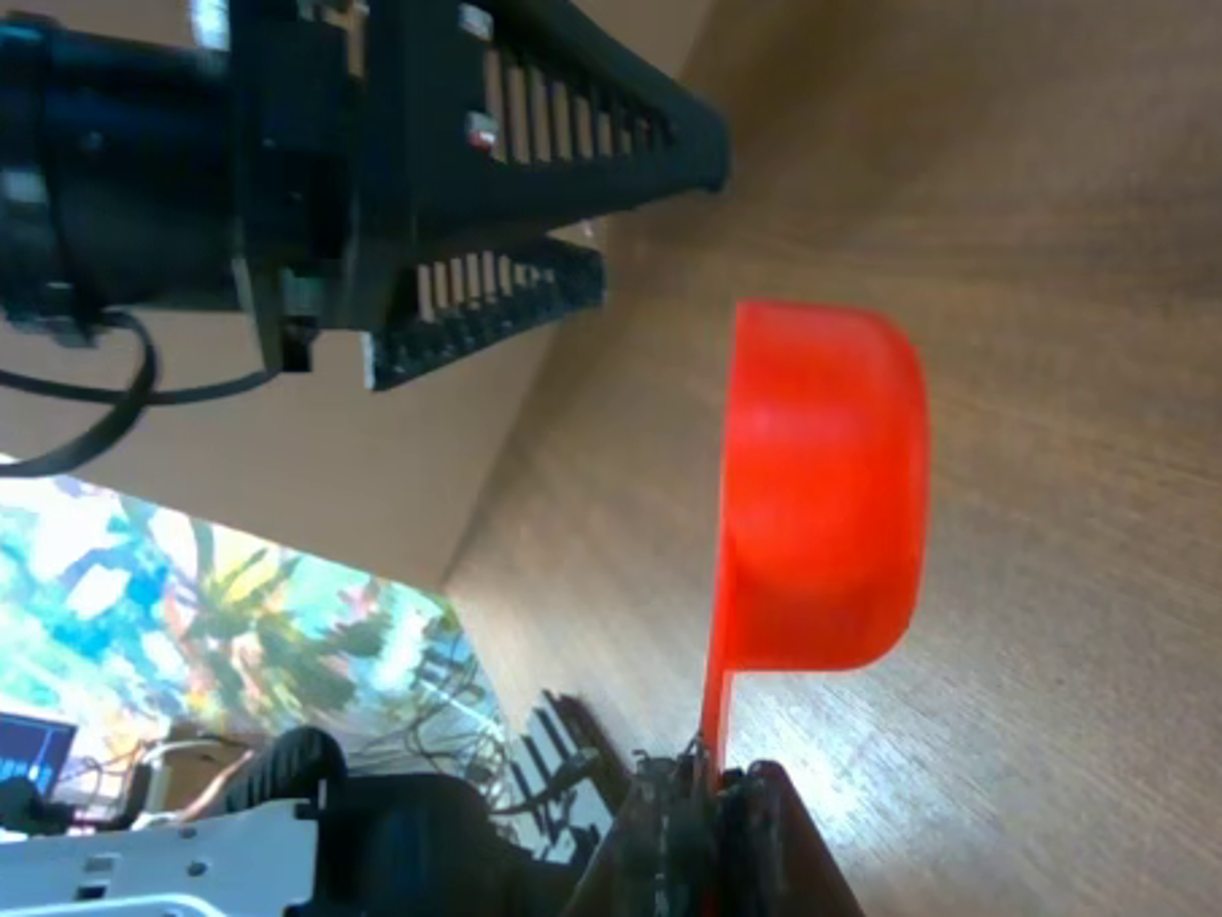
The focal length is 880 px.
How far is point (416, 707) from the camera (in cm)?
249.7
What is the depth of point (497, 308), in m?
0.269
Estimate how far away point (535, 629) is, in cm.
65.6
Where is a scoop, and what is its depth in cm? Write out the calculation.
Pixel: (824, 497)
Edges: (719, 534), (921, 550)
Size in pixels = sqrt((921 - 719)^2 + (550 - 534)^2) = 203 px
Real size: about 2.6 cm
Distance = focal length * real size / size in pixels = 880 * 2.6 / 203 = 11.3 cm
